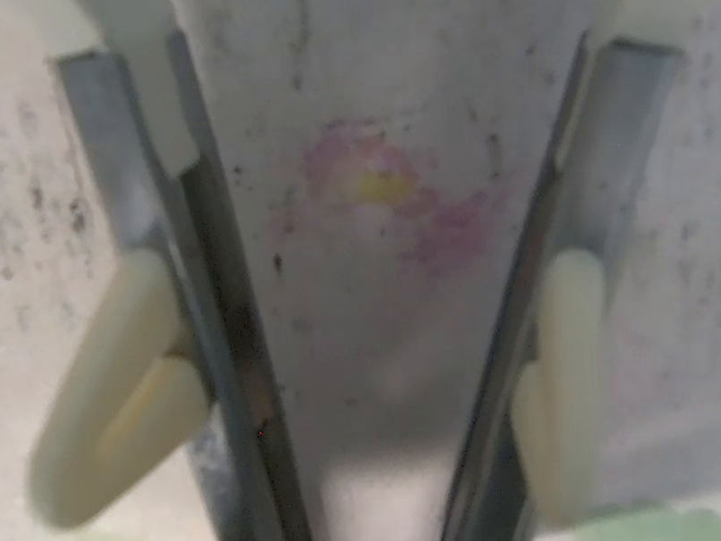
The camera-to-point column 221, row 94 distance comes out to 0.078 meters.
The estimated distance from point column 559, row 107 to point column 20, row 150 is 0.072 meters.
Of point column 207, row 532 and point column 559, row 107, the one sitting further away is point column 207, row 532.
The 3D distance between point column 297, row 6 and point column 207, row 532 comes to 0.082 meters.
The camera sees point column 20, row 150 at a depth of 0.082 meters.
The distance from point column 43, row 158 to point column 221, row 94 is 0.027 meters.
